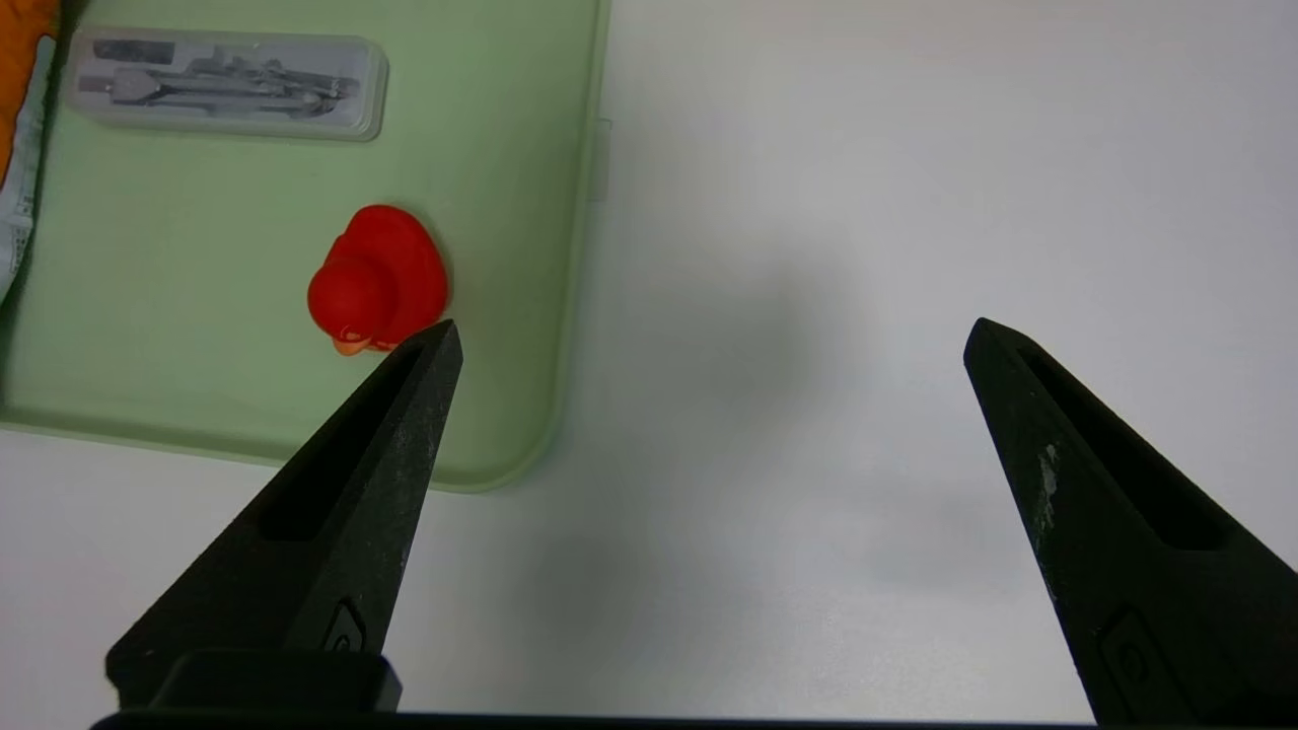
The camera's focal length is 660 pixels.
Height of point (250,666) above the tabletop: 18.0 cm
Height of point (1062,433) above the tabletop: 13.7 cm
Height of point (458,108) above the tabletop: 0.0 cm
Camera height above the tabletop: 23.1 cm
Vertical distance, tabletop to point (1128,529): 15.0 cm
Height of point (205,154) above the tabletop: 0.0 cm
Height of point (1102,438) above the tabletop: 13.7 cm
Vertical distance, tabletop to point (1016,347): 12.1 cm
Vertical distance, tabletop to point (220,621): 17.4 cm
